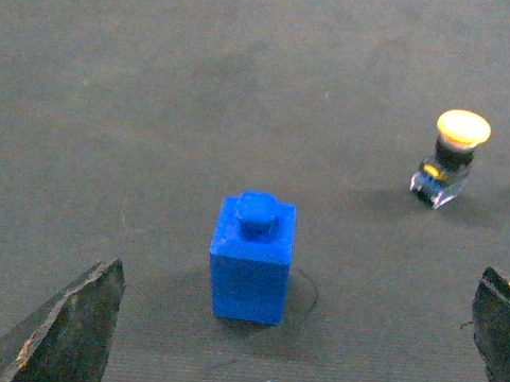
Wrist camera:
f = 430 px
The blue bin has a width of 4.5 centimetres.
